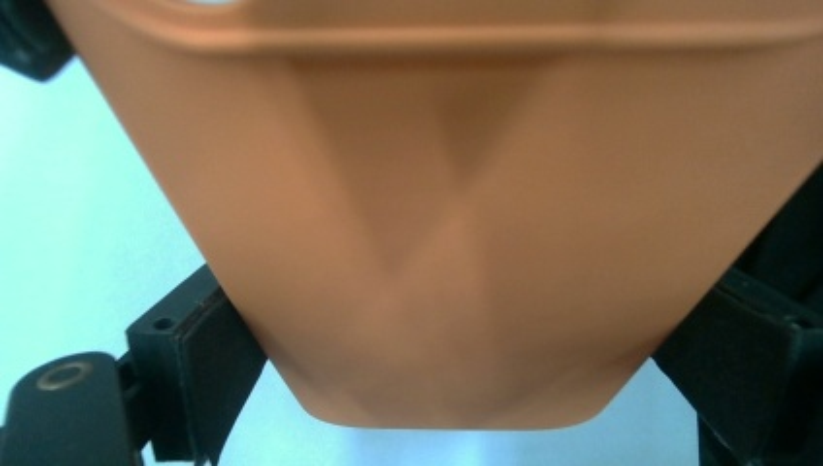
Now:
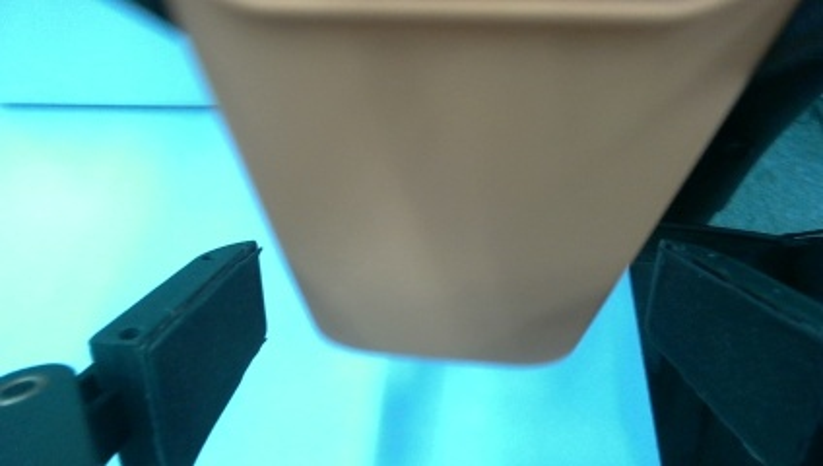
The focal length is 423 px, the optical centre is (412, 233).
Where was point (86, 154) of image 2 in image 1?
out of view
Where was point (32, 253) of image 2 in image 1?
out of view
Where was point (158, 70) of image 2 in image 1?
out of view
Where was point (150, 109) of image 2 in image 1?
out of view
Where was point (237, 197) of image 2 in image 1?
hidden
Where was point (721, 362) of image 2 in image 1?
on the gripper
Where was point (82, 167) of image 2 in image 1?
out of view
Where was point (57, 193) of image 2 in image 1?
out of view
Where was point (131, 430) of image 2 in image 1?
on the gripper
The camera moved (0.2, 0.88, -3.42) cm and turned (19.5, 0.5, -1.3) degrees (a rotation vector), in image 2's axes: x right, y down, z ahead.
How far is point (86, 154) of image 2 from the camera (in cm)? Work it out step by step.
Match in image 1: out of view, so can't triangulate
Depth ≈ 25.1 cm
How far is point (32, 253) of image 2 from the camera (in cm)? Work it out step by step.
Match in image 1: out of view, so can't triangulate
Depth ≈ 21.8 cm
